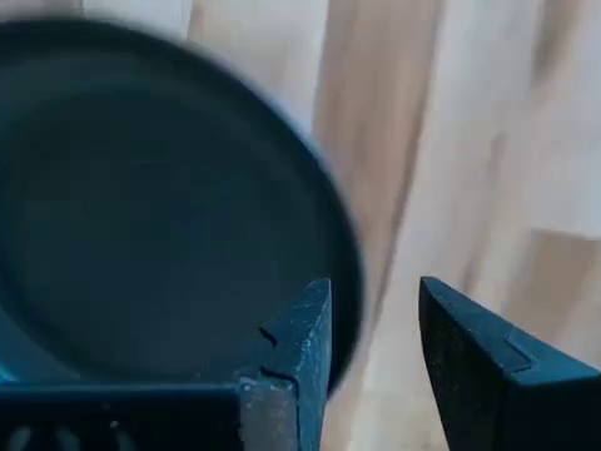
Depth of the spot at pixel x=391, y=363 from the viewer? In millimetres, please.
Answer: 203
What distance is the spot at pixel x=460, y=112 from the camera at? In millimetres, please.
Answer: 154
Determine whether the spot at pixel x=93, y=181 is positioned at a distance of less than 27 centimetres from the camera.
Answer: yes
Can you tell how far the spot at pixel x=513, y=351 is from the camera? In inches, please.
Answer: 2.5
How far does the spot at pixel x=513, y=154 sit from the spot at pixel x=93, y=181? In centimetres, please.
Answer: 17.7
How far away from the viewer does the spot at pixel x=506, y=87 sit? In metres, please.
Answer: 0.149
